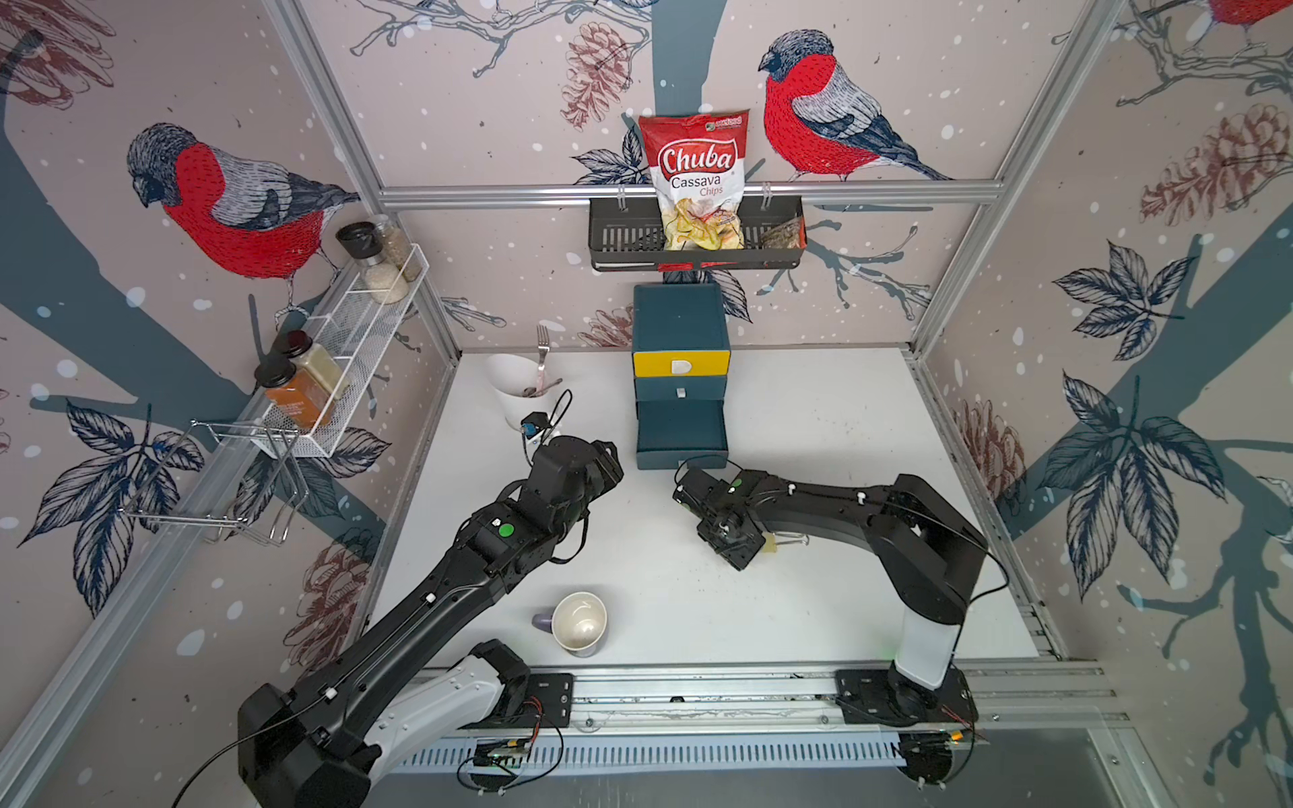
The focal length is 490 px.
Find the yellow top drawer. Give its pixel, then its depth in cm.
(684, 363), 94.4 cm
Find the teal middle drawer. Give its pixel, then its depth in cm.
(685, 387), 100.2 cm
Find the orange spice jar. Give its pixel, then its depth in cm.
(297, 396), 64.9 cm
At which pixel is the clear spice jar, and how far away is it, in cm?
(396, 245), 86.3 cm
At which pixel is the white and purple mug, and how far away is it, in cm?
(579, 621), 81.7 cm
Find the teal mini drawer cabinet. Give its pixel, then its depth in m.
(681, 351), 0.921 m
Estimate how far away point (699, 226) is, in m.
0.873
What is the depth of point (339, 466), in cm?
86.6
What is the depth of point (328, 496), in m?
0.839
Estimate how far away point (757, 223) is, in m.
0.956
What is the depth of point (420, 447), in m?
1.116
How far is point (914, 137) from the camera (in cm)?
90.1
